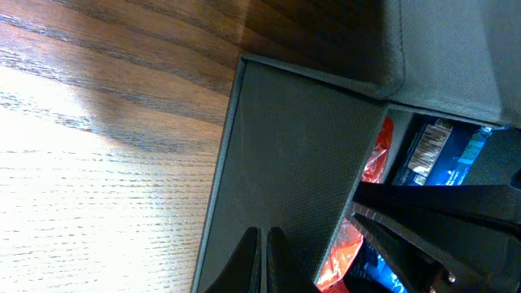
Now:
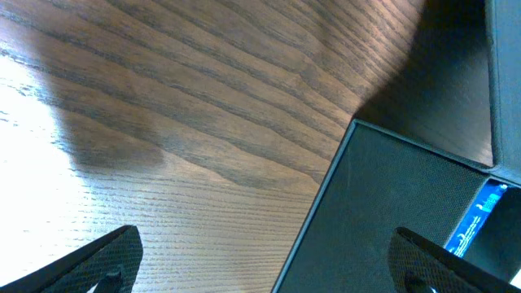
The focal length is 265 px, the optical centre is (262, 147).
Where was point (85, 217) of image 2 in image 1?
out of view
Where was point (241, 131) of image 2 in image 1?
[130, 80]
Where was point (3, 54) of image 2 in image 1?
out of view
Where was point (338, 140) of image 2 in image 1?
hidden
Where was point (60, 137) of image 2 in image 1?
out of view
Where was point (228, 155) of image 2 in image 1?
[120, 114]
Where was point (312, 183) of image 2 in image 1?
hidden
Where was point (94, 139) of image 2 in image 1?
out of view
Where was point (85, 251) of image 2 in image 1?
on the gripper
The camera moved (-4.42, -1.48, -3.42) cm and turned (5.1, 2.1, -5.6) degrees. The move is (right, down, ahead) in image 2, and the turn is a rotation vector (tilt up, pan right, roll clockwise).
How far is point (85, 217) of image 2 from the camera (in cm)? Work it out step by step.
Same point in image 1: out of view, so can't triangulate
Estimated depth ≈ 12.1 cm
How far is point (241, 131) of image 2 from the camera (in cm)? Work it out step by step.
Same point in image 1: (130, 80)
Lens distortion: small
Without the rotation = (130, 80) rotated by (-5.1, -2.1, 5.6) degrees = (127, 91)
Disparity in x = 127 - 241 = -114 px
Pixels from centre = 127 - 262 = -135 px
Depth = (focal length · move right - pixels from centre · move ahead) / disparity = (265 · (-4.42) - (-135) · (-3.42)) / (-114) = (-1171.3 - 461.7) / (-114) = -1633 / (-114) = 14.3 cm
